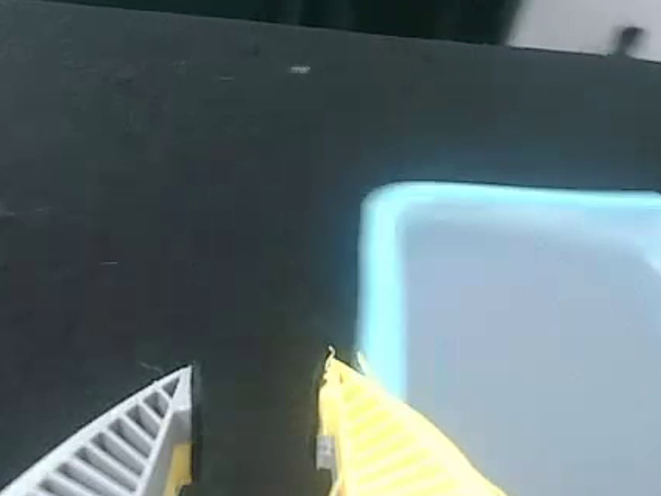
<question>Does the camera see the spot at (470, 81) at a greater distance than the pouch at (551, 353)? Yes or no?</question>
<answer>Yes</answer>
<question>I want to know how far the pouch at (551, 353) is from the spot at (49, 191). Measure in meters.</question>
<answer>0.215 m</answer>
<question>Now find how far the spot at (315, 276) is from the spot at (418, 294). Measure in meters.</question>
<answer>0.041 m</answer>
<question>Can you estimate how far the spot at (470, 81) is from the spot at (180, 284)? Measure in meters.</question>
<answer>0.213 m</answer>
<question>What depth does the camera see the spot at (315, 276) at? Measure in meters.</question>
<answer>0.283 m</answer>
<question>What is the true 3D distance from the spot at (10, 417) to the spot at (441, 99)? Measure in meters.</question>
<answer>0.264 m</answer>
